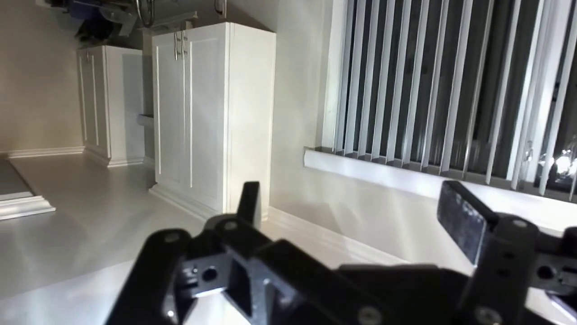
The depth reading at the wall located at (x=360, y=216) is 5.5 feet.
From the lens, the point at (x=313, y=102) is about 5.8 feet away.
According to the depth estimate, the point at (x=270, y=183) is 6.7 feet from the camera.
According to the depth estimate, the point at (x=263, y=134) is 6.3 feet from the camera.
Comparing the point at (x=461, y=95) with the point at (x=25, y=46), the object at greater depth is the point at (x=25, y=46).
